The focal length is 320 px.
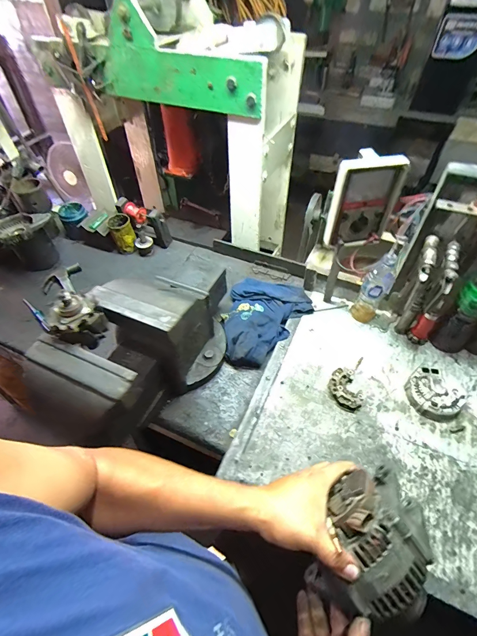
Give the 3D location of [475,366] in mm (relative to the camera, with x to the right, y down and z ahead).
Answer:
(573, 118, 780)

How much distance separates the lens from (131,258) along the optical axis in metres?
1.097

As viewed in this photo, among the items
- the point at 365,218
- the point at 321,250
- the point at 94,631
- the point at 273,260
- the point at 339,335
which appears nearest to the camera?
the point at 94,631

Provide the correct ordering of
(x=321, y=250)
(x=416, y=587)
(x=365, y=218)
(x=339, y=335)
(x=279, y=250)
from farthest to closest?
(x=279, y=250) > (x=321, y=250) > (x=339, y=335) > (x=365, y=218) > (x=416, y=587)

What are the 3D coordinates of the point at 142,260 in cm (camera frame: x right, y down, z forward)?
(-32.9, -19.5, 110.0)

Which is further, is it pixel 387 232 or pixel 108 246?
pixel 108 246

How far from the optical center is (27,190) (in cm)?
97.5

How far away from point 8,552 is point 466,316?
84.4 cm

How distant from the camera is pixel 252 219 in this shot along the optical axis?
3.641ft

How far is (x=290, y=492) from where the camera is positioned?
1.347 ft

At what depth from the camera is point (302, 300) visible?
92.2cm

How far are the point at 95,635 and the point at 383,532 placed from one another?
0.319 m

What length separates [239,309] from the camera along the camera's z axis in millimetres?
908

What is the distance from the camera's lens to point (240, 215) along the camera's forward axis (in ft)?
3.664

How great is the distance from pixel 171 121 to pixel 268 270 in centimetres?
58.5

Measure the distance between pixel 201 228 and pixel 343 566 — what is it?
1345mm

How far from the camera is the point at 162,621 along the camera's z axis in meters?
0.255

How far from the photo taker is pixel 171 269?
111.0 cm

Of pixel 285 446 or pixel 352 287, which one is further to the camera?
pixel 352 287

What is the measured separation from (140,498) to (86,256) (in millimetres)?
916

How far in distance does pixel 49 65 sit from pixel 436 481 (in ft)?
4.737

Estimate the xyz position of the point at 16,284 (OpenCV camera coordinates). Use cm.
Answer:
(-69.3, -10.3, 100.8)

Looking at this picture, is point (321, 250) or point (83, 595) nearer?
point (83, 595)
